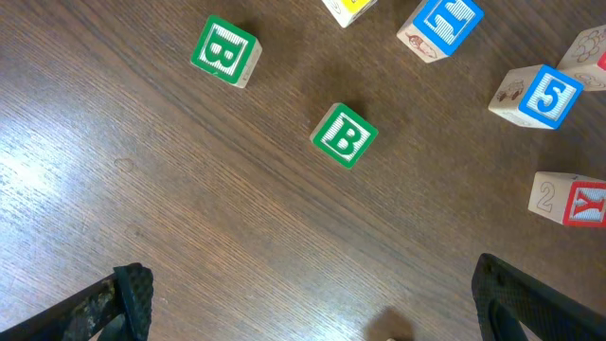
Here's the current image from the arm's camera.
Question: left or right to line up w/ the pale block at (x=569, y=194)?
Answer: right

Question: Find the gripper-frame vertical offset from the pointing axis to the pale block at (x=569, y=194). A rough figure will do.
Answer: down 1 in

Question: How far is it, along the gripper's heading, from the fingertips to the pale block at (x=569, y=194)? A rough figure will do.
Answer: 4 in

